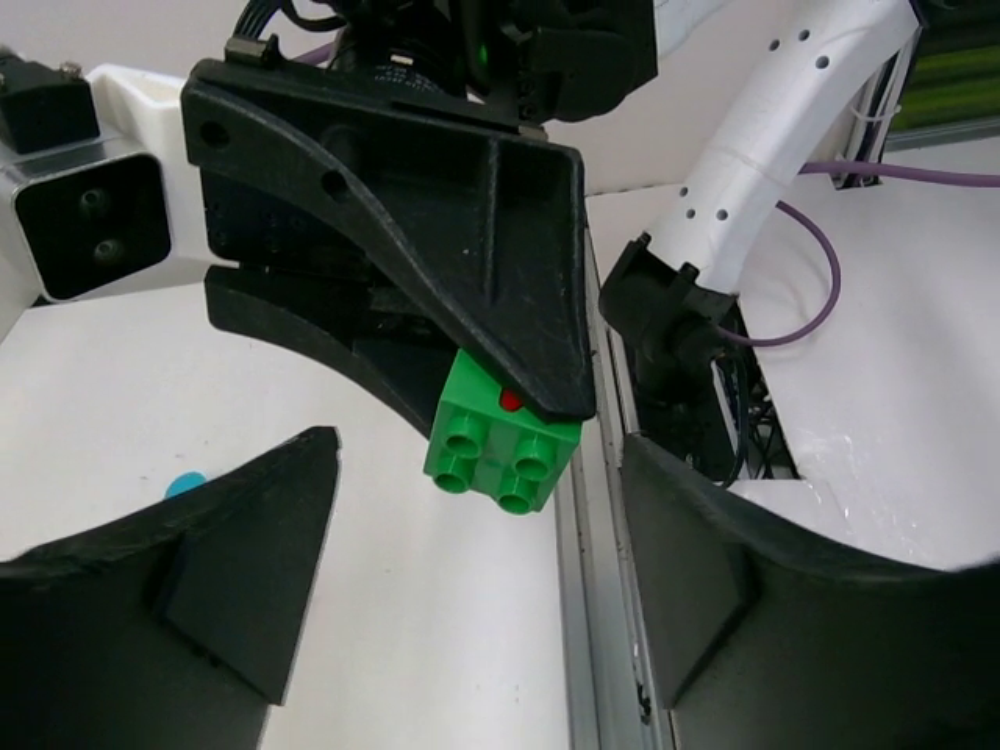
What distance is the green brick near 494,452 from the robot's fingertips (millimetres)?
9 millimetres
